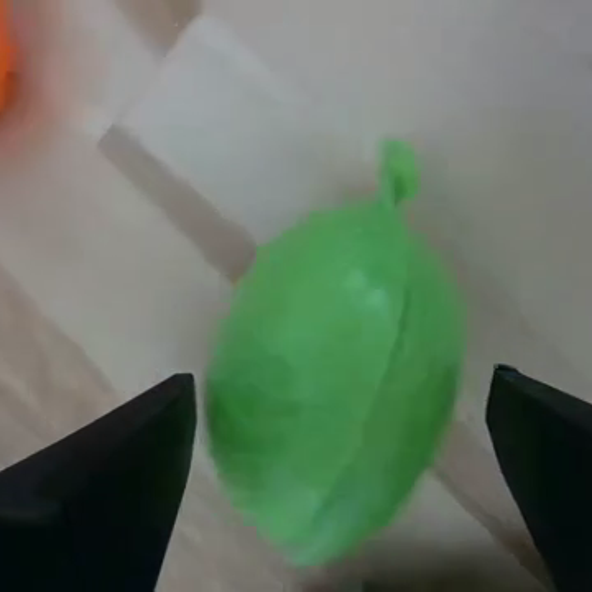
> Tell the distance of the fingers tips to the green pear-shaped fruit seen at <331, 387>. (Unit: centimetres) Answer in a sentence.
The Euclidean distance from the gripper fingertips to the green pear-shaped fruit seen at <331, 387> is 1.8 centimetres.
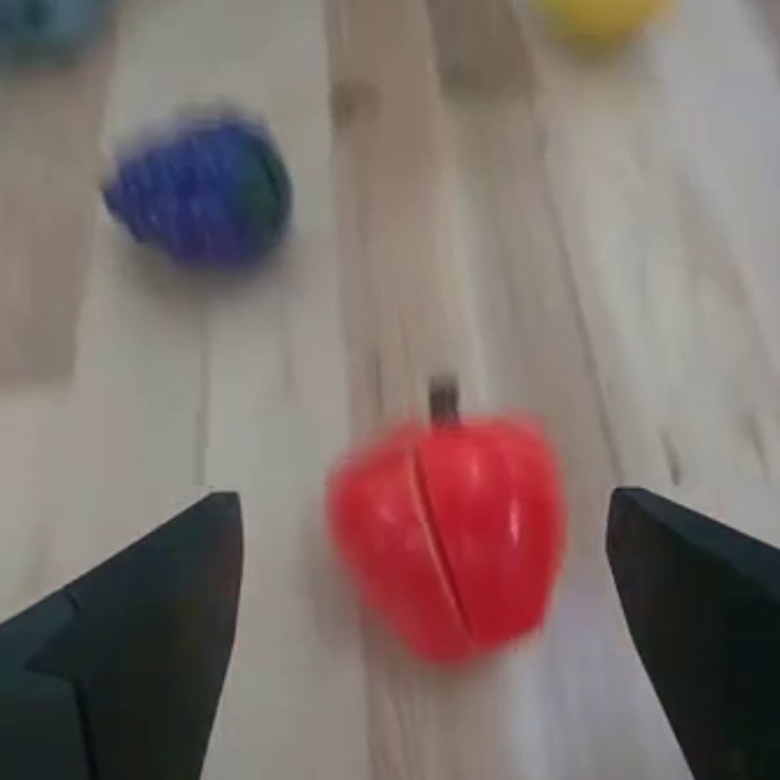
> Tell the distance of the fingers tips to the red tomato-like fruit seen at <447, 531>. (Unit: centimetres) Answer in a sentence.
The Euclidean distance from the gripper fingertips to the red tomato-like fruit seen at <447, 531> is 5.8 centimetres.
